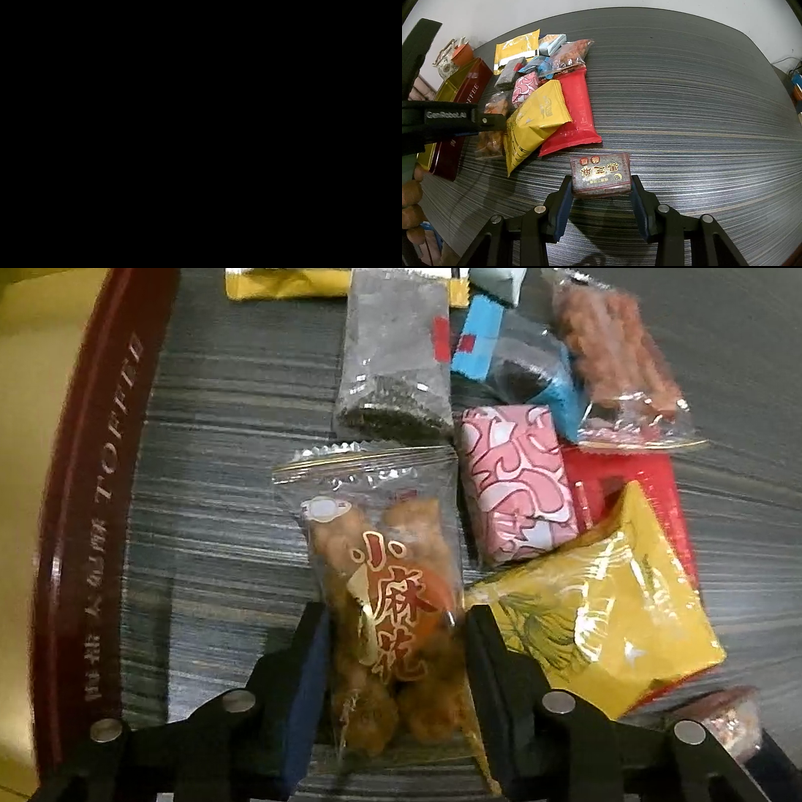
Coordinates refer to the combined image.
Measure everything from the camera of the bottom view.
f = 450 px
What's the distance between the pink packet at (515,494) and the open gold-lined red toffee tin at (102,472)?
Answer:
12.7 centimeters
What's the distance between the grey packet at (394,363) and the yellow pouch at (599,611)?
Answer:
9.9 centimeters
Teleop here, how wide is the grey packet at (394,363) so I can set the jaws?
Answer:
3.4 centimeters
